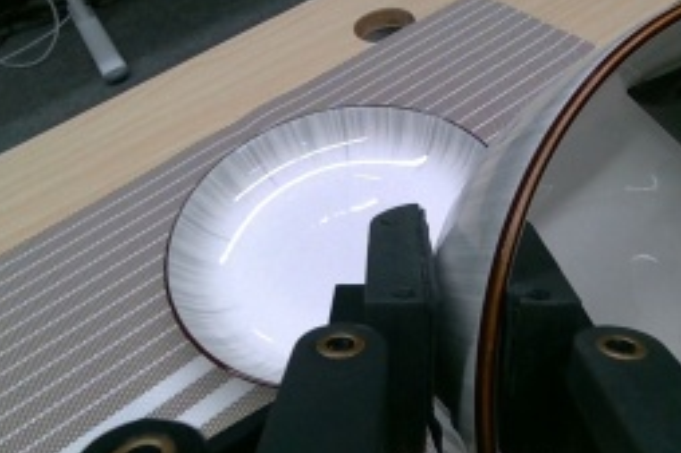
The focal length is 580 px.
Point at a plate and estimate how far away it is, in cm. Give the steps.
Location: (285, 205)
Edges: (185, 328), (424, 113)
Span in the image = √((424 − 185)² + (328 − 113)²) = 321 px
Physical span ≈ 17.7 cm
Depth = focal length × physical span ÷ span in the image = 580 × 17.7 ÷ 321 = 32.0 cm
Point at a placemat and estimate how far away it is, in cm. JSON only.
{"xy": [68, 360], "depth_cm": 30.3}
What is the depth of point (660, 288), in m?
0.137
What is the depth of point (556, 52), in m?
0.414
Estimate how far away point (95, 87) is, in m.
1.636
